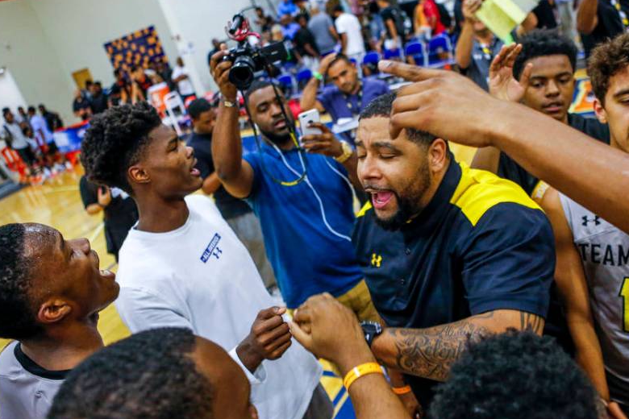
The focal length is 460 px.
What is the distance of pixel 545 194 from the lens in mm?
1906

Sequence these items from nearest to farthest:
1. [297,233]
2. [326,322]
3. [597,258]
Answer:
[326,322], [597,258], [297,233]

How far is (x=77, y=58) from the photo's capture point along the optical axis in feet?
61.5

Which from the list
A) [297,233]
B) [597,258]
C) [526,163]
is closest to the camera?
[526,163]

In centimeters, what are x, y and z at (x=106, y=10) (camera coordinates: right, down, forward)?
(-746, -719, 1761)

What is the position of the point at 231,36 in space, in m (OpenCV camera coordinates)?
(-0.46, -0.97, 2.68)

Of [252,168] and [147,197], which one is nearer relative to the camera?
[147,197]

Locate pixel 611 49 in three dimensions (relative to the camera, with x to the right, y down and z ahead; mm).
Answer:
(1332, -717, 2012)

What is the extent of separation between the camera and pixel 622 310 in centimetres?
173

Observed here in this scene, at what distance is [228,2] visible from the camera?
16.1 m

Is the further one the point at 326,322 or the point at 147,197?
the point at 147,197

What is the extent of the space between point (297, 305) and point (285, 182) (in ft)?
2.64

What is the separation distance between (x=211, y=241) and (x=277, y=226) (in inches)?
29.4

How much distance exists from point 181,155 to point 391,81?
8212 millimetres

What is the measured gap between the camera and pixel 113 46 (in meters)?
18.1

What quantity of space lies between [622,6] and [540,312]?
469 centimetres

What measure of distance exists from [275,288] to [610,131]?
3498 mm

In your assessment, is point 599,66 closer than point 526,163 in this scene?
No

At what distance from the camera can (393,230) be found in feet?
5.78

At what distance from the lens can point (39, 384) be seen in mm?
1500

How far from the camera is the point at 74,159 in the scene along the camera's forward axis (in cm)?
1636

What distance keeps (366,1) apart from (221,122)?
1144 cm

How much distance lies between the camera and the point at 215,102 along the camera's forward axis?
627 centimetres
